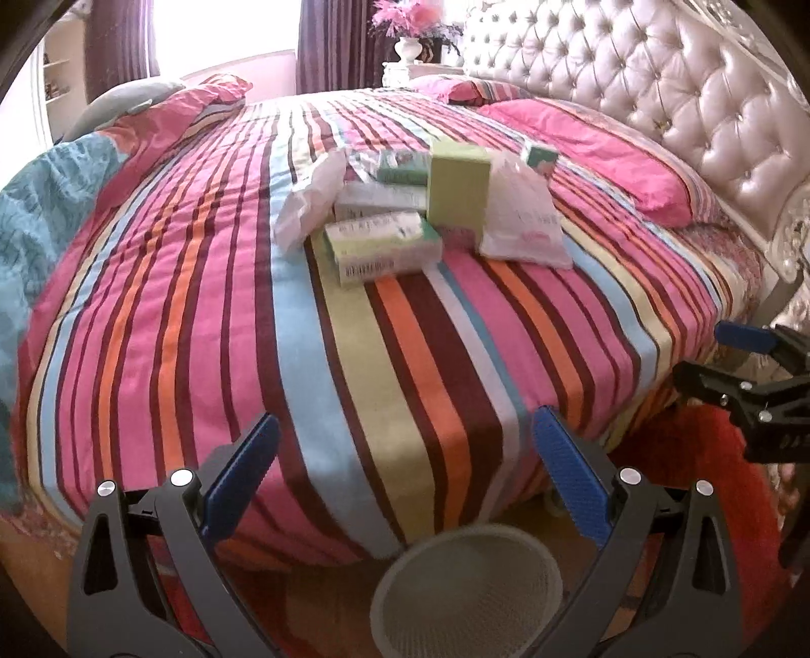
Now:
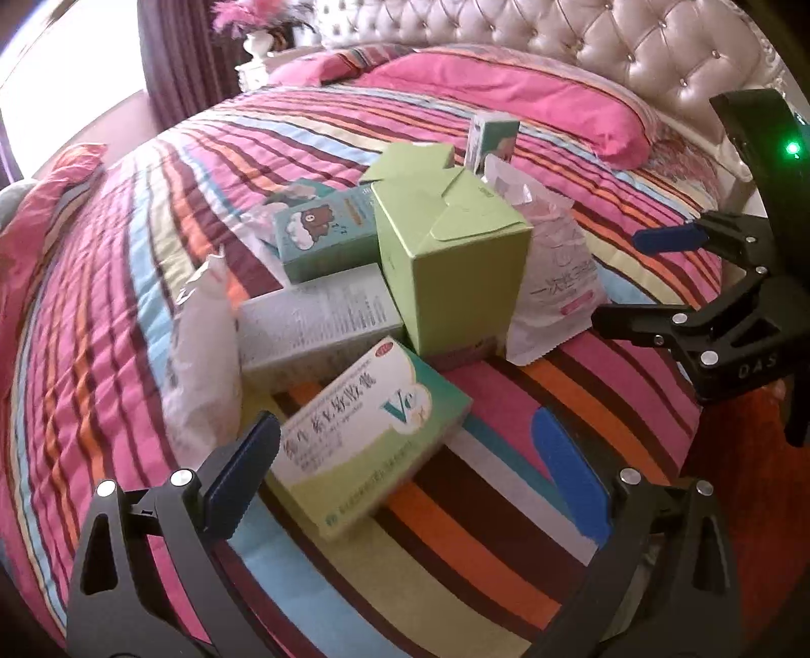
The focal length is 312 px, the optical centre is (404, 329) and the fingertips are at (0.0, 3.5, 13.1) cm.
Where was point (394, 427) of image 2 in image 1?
[398, 235]
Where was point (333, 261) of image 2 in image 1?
[403, 178]
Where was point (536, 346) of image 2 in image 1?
[499, 250]
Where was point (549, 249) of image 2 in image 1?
[515, 192]
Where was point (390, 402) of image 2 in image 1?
[401, 227]
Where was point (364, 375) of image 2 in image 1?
[394, 217]
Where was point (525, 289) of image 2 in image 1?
[493, 209]
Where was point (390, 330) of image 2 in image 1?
[418, 209]
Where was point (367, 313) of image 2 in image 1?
[410, 201]
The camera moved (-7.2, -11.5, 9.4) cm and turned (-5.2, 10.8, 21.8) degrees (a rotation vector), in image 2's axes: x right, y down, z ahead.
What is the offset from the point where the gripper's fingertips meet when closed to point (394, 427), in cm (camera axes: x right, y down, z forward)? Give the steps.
In image 1: (398, 235)
Lens distortion: small
Without the rotation = (398, 235) rotated by (5.2, -10.8, -21.8) degrees = (296, 221)
Parallax in y = 221 − 427 = -206 px
Pixels from centre = 221 − 329 = -108 px
Depth = (focal length × move down − pixels from centre × move ahead) / parallax = (312 × (-11.5) − (-108) × 9.4) / (-206) = (-3588 − (-1015.2)) / (-206) = -2572.8 / (-206) = 12.5 cm
Right of the camera ≈ -0.4 cm
Down from the camera ≈ 4.1 cm
From the fingertips = (right, down, depth) − fingertips = (-0.4, 4.1, 12.5) − (0.0, 3.5, 13.1) = (-0.4, 0.6, -0.6) cm
Between the fingers? yes
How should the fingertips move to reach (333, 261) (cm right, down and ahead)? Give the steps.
In image 1: (403, 178)
Lens distortion: too large to triangulate
Depth ≈ 16.5 cm
Right of the camera ≈ -3.9 cm
Down from the camera ≈ -3.7 cm
From the fingertips = (right, down, depth) − fingertips = (-3.9, -3.7, 16.5) − (0.0, 3.5, 13.1) = (-3.9, -7.2, 3.4) cm
Between the fingers? no
